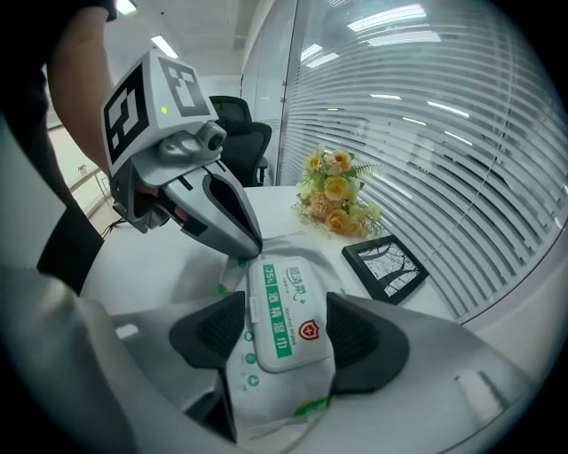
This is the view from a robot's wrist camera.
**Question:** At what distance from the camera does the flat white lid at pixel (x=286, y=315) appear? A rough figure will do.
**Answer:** 4 inches

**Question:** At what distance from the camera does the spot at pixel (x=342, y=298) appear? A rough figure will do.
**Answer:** 3 inches

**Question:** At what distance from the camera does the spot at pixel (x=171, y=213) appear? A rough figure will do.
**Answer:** 4 inches

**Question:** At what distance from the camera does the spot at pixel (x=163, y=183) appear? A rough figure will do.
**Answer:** 3 inches

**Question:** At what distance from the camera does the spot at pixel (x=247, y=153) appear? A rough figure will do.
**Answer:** 26 inches

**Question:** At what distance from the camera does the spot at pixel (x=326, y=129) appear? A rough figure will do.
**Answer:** 17 inches

